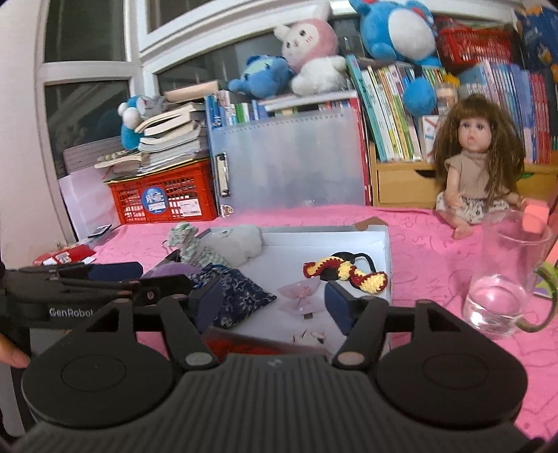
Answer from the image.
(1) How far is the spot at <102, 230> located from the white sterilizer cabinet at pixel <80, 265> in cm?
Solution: not in this picture
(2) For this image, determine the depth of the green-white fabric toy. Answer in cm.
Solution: 34.1
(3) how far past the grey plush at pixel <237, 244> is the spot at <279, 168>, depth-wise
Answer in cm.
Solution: 17.1
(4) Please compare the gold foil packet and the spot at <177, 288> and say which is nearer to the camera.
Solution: not in frame
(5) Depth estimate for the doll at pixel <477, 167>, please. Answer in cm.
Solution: 34.5
